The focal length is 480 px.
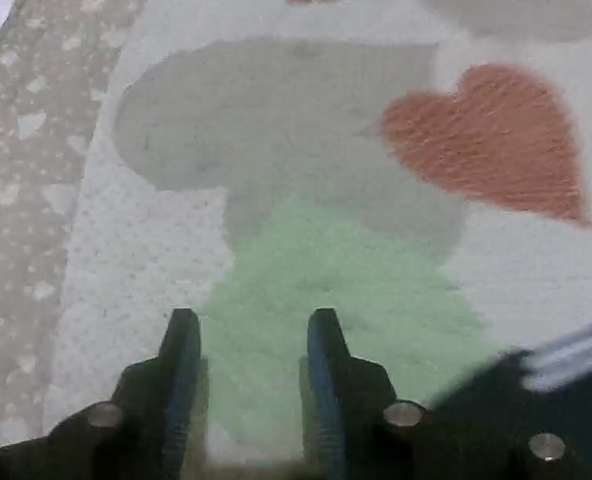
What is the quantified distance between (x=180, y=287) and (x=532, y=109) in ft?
0.555

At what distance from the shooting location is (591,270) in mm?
159

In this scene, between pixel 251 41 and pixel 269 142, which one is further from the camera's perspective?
pixel 251 41

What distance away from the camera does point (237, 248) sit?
0.557 ft

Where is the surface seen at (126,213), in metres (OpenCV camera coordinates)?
(-0.065, -0.010, 0.177)

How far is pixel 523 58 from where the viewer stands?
20.9 centimetres

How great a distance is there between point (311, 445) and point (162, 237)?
0.298 ft

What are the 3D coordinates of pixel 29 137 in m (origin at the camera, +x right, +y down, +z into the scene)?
(-0.122, -0.046, 0.192)

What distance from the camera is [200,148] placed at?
19.0 cm

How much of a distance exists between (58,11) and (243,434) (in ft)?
0.802

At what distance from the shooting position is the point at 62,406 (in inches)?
5.70

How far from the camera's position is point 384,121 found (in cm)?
19.4

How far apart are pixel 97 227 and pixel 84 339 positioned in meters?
0.045

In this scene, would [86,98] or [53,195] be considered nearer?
[53,195]

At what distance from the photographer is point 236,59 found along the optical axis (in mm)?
211

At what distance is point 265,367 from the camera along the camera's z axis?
0.495 feet

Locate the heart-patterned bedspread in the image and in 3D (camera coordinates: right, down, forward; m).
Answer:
(415, 1), at (0.066, -0.125, 0.227)
